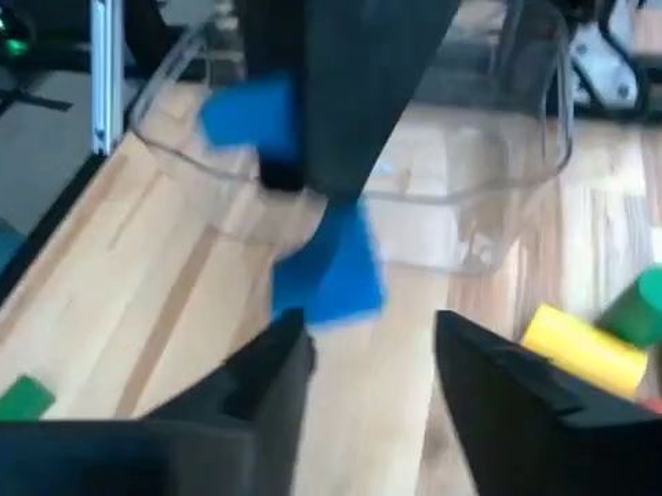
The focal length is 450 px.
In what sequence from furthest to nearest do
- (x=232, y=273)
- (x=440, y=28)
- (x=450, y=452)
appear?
(x=232, y=273) > (x=450, y=452) > (x=440, y=28)

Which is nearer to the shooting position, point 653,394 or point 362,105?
point 362,105

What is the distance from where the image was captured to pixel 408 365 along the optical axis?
0.278 m

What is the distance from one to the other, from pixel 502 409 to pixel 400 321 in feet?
0.741

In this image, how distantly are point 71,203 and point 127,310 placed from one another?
0.435 ft

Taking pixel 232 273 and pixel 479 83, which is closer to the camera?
pixel 232 273

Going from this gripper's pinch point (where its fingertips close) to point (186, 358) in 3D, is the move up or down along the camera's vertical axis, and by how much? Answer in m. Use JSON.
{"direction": "down", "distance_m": 0.054}

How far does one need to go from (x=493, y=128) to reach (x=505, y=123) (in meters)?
0.013

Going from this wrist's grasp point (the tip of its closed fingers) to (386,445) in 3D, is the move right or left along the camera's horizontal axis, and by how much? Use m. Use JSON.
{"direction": "right", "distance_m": 0.021}

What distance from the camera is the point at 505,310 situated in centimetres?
29.1

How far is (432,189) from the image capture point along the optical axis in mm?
353

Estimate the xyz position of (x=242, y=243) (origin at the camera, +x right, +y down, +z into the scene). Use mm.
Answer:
(-68, -4, 345)

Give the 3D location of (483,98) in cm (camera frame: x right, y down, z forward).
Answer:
(13.2, -12.9, 38.8)

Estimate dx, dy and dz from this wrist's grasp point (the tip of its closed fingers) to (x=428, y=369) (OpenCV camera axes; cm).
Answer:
(4.9, 5.6, 16.7)

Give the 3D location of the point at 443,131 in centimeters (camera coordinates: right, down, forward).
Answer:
(9.6, -10.0, 38.6)

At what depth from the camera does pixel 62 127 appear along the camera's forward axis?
1738 mm

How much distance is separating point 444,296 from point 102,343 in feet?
0.777

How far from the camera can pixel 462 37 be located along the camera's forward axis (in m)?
0.366

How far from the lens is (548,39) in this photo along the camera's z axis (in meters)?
0.321

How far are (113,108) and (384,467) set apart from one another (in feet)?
1.265

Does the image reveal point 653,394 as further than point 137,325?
No

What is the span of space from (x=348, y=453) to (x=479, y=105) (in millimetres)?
303

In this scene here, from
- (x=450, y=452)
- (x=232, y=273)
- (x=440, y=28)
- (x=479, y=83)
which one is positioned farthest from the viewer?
(x=479, y=83)

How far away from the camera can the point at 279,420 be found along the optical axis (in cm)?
7.1

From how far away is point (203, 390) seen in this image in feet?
0.216

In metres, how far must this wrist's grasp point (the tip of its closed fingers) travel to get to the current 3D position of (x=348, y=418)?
0.176

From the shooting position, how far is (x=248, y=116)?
3.75 inches
